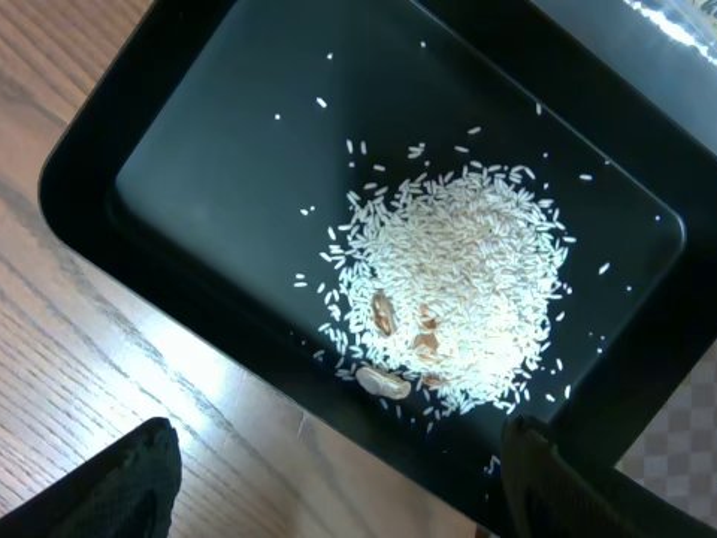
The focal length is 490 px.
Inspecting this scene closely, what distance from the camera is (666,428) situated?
26.2 centimetres

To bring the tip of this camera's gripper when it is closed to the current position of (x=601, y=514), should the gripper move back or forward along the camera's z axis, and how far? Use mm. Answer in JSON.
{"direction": "back", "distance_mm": 37}

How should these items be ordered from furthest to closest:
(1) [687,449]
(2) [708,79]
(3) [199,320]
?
(1) [687,449] → (2) [708,79] → (3) [199,320]

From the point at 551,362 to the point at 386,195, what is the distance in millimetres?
121

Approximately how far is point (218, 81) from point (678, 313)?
0.244 metres

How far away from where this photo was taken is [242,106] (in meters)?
0.223

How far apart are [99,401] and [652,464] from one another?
29.0 cm

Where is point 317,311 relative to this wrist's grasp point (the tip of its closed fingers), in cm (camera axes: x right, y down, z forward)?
(-1.5, -1.3, 14.3)

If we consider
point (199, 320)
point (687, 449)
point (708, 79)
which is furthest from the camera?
point (687, 449)

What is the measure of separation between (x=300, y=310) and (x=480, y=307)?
8.8 cm

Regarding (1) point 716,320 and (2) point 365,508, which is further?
(2) point 365,508

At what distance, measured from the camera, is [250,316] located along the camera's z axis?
23.5 cm

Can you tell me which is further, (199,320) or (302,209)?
(302,209)

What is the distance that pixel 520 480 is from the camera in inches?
3.13

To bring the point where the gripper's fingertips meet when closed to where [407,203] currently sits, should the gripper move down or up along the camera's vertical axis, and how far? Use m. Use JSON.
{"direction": "up", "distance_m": 0.065}

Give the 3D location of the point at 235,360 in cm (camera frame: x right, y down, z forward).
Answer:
(-5.0, 3.7, 19.4)

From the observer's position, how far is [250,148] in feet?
0.740

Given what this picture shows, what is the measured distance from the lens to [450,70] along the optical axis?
0.756 ft

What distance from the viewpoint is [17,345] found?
0.749 ft

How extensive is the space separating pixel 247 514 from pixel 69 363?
0.119 meters

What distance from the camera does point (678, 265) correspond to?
250 millimetres

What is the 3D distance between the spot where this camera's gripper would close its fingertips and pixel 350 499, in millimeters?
183

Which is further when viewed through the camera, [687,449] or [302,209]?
[687,449]

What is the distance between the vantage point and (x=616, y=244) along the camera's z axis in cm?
24.8

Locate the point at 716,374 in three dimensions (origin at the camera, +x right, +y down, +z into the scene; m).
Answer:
(0.187, 0.055, 0.260)

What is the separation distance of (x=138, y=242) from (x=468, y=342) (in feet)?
0.550

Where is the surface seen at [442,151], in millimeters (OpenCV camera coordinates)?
(40, -56, 234)
